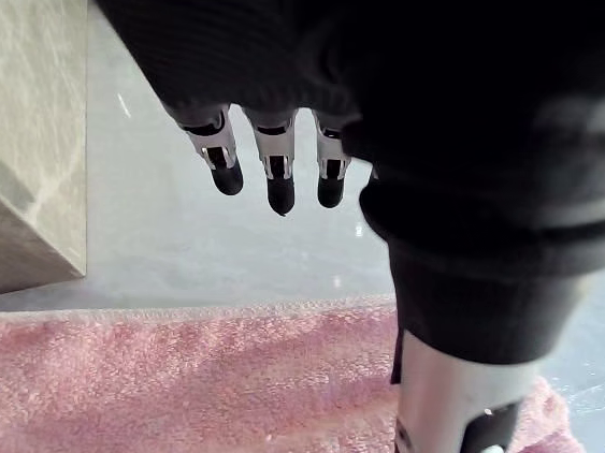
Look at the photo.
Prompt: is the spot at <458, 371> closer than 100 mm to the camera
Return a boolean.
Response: True

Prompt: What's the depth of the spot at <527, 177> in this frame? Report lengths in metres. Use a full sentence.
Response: The spot at <527, 177> lies at roughly 0.047 m from the camera.

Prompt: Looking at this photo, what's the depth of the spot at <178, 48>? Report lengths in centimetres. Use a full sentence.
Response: The z-distance from the camera to the spot at <178, 48> is 7.7 cm.

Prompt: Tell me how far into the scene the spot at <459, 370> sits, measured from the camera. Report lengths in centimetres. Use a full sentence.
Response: The camera is separated from the spot at <459, 370> by 5.7 cm.

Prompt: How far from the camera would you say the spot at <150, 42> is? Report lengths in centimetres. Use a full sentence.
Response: In this image, the depth of the spot at <150, 42> is roughly 7.7 cm.

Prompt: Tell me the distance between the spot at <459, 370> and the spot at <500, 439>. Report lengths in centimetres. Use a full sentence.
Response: The real-world distance between the spot at <459, 370> and the spot at <500, 439> is approximately 2.4 cm.

